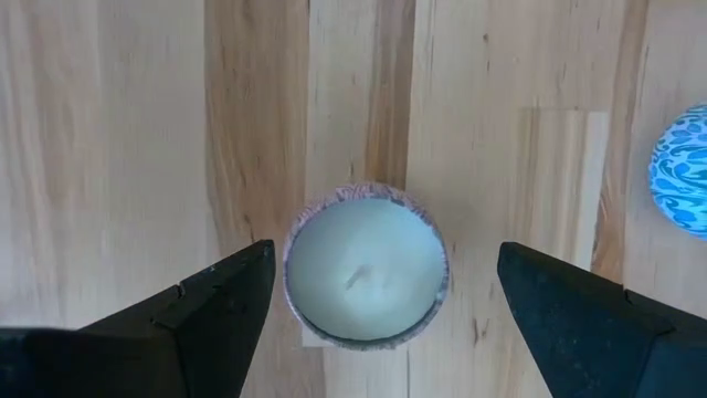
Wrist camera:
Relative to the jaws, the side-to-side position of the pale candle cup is 0.6 centimeters to the left.
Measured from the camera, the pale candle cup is 13.6 centimeters away.
